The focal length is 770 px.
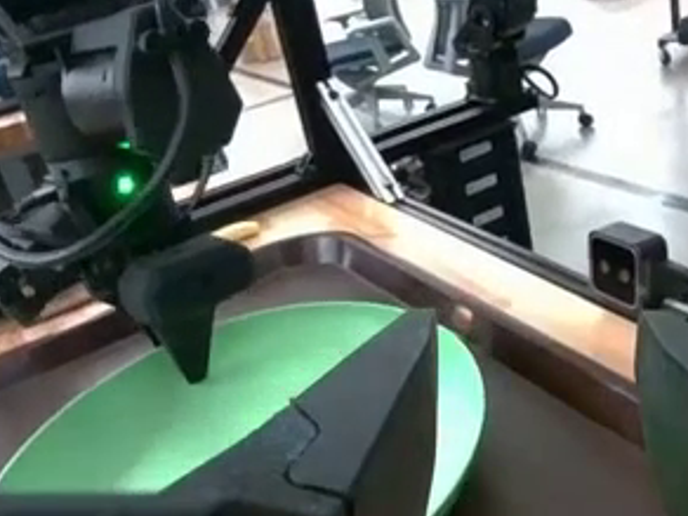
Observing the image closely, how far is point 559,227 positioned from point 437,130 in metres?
1.69

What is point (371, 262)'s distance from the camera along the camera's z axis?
1.991 ft

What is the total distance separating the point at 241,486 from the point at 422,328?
1.54 inches

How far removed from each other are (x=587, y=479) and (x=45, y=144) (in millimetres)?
327

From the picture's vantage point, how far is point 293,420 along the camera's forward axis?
0.07 m

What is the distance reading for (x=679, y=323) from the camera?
9.4 cm

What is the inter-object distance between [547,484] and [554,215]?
227.3 cm

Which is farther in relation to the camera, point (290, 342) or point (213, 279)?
point (290, 342)

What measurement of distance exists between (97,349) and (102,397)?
14.6cm

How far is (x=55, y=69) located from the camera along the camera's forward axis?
1.319 feet

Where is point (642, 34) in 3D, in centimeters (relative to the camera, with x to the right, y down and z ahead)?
(179.9, -135.8, 434.2)

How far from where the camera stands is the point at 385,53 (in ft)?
11.38

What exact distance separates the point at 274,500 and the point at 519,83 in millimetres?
913

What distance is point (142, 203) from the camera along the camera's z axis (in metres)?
0.41

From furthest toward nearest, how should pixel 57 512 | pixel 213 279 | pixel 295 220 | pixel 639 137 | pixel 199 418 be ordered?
pixel 639 137 > pixel 295 220 > pixel 199 418 > pixel 213 279 > pixel 57 512

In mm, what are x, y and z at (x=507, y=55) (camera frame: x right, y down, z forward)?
(199, -246, 898)

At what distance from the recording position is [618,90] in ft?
11.68

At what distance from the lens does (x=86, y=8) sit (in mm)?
414

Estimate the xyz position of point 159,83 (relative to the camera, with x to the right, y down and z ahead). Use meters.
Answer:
(-0.085, -0.083, 0.376)

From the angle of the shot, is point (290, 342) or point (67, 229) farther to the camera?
point (290, 342)

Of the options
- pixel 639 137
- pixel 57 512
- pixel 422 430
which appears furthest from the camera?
pixel 639 137

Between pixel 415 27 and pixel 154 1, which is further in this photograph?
pixel 415 27

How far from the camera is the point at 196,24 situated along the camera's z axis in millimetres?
382
